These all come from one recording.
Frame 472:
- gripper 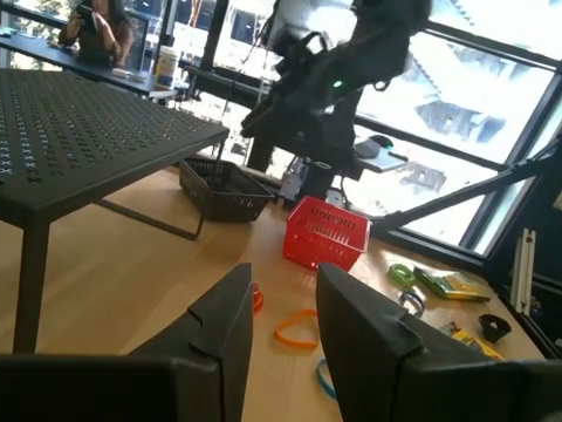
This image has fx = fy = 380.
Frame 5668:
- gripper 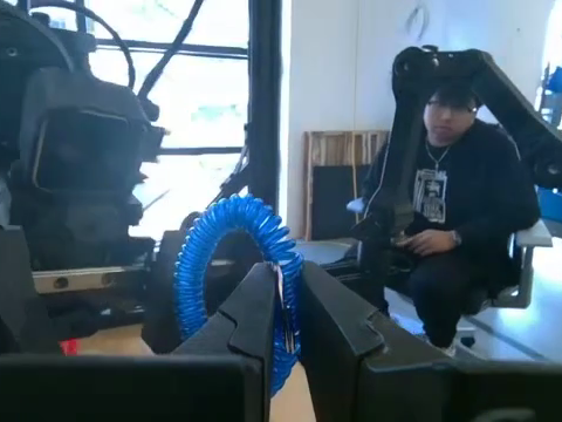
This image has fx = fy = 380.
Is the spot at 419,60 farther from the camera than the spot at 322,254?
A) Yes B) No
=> B)
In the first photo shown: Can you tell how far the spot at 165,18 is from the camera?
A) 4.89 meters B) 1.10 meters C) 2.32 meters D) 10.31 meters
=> C)
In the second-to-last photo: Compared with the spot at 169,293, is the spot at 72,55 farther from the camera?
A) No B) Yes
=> B)
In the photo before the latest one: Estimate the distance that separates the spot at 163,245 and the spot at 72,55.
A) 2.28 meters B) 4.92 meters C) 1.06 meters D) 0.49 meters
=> A)
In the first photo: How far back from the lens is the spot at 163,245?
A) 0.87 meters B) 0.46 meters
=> B)
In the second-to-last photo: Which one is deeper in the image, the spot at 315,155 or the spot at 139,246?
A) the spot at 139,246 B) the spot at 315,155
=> B)
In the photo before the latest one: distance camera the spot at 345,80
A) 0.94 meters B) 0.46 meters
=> B)
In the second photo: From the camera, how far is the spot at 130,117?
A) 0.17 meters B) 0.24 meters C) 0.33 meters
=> A)
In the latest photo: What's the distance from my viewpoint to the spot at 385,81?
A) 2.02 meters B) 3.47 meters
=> B)
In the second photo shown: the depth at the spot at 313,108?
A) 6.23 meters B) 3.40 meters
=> B)
